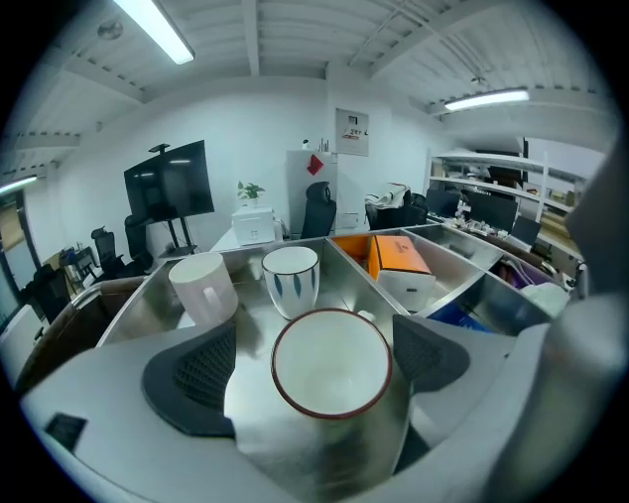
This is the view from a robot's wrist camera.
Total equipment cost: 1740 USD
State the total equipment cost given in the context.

1740 USD

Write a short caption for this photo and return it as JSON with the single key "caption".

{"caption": "A gripper over cups in a divided metal tray in a bright office"}

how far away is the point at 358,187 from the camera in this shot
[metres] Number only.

1.90

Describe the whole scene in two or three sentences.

A wide fisheye view shows a gripper with dark pads reaching over a metal tray divided into compartments, with light-coloured cups and an orange and white box inside. Behind it is a white-walled room with a large dark screen on a stand, office chairs, a potted plant and shelving. Long strip lights hang from the white ceiling.

